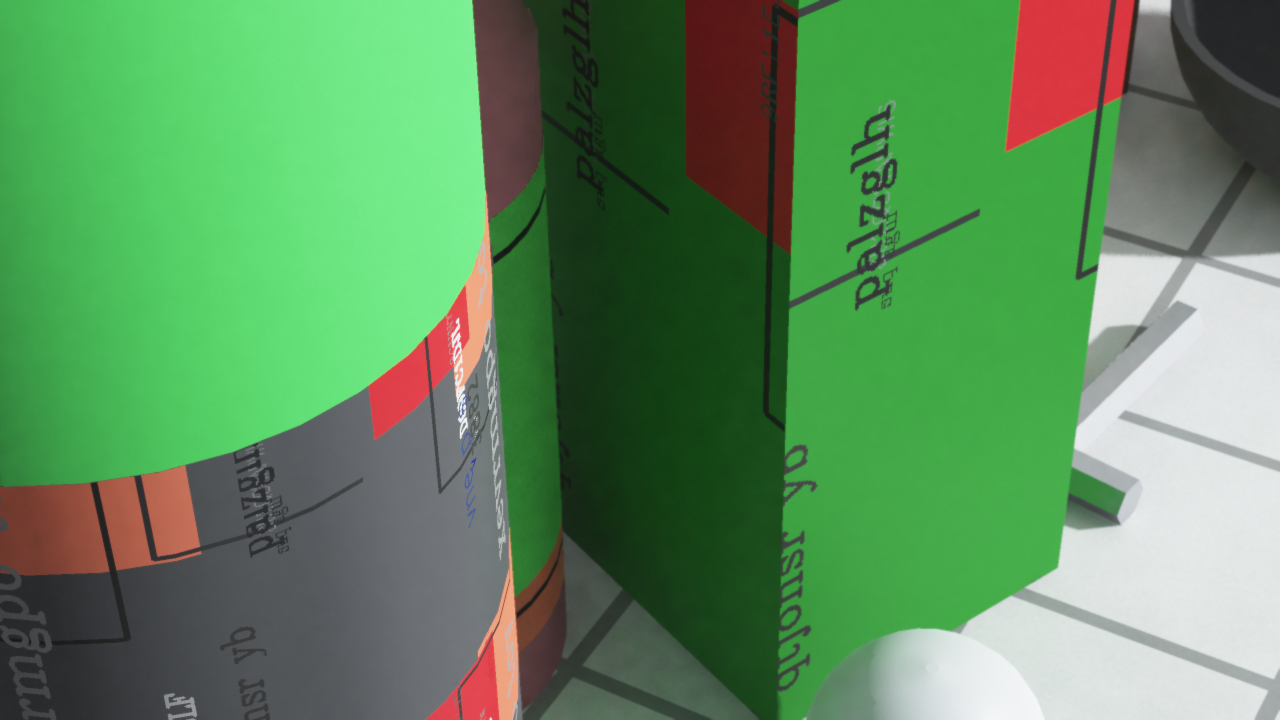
dist the hex key at [1113, 398] to the spot at [348, 291], in centimetres?
=> 26 centimetres.
How much farther from the viewer is the hex key at [1113, 398] than the spot at [348, 291], in centimetres?
=> 23 centimetres.
How far back from the lens is the spot at [992, 486], in centimetres?
=> 42 centimetres.
Out of the spot at [98, 52] and the spot at [275, 582], which one is the farther away?
=> The spot at [275, 582].
Work out how far the spot at [65, 362] is from the camera's viewpoint. [centimetres]
=> 23 centimetres.
What distance is there between the spot at [275, 582] and the spot at [992, 486], in centimetres?
=> 19 centimetres.
